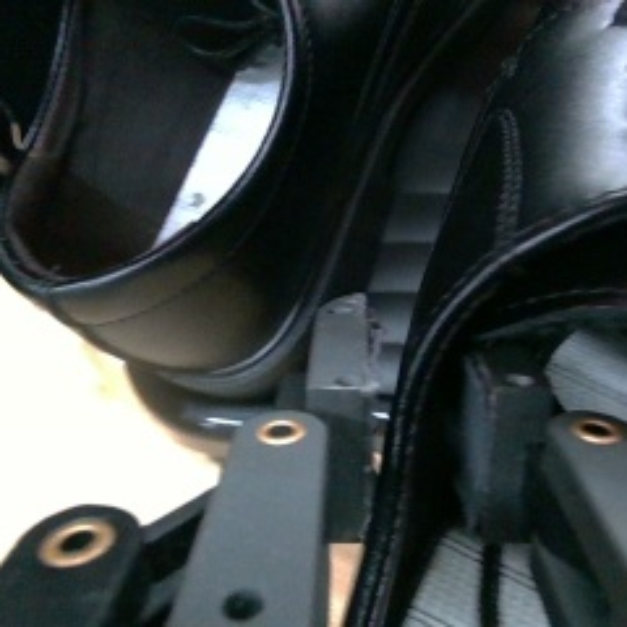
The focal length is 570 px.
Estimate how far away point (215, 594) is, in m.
0.05
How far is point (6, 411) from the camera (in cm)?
34.6
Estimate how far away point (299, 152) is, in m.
0.14
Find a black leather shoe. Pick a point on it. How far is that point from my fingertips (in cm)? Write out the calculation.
Where the fingertips would meet: pixel (404, 346), depth ~ 11.2 cm
Black leather shoe: pixel (192, 296), depth ~ 13.7 cm
Forward = object depth - fingertip depth = 13.7 - 11.2 = 2.5 cm
Right of the fingertips ~ -4.9 cm
Down from the fingertips ~ -1.1 cm
Straight-line distance = sqrt(forward**2 + right**2 + down**2) = sqrt(2.5**2 + (-4.9)**2 + (-1.1)**2) = 5.6 cm
